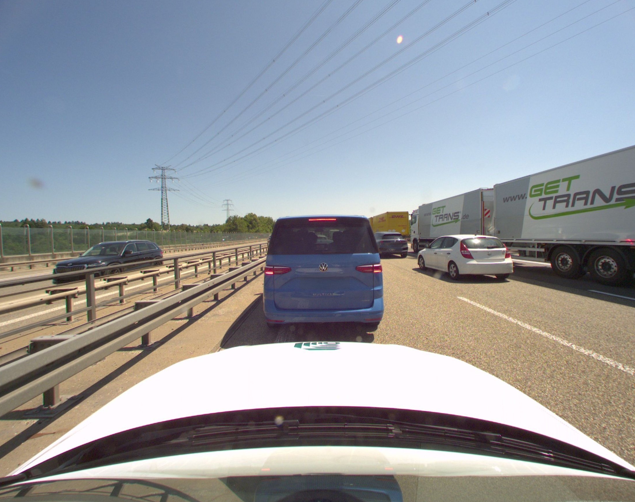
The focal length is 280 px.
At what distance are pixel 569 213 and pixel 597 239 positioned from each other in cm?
125

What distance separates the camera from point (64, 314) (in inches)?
228

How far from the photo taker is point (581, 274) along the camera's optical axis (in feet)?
29.6

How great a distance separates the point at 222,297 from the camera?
21.8ft

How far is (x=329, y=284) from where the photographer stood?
4.17m

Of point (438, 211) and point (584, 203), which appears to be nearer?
point (584, 203)

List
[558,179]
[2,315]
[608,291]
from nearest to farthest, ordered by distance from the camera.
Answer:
[2,315]
[608,291]
[558,179]

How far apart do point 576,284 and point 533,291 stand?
2066mm

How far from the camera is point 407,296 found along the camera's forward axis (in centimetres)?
701

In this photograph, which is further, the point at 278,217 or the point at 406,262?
the point at 406,262

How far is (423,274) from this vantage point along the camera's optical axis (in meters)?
10.5

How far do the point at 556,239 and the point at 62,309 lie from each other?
14.4 meters

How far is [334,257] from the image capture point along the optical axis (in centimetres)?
416

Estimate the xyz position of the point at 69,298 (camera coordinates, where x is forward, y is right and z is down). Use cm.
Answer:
(534, -473, 89)

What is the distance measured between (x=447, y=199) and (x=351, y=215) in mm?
14998

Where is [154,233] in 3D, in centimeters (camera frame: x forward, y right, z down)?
(4098, -2403, -257)

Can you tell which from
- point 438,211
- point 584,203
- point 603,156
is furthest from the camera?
point 438,211

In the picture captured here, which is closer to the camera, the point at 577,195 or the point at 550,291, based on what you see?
the point at 550,291

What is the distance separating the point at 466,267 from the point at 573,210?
3.77m

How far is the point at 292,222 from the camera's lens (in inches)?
170

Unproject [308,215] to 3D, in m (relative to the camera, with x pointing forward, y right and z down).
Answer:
(4.78, -0.16, -0.60)

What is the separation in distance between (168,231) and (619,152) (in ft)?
162

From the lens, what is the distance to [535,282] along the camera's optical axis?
28.2 feet
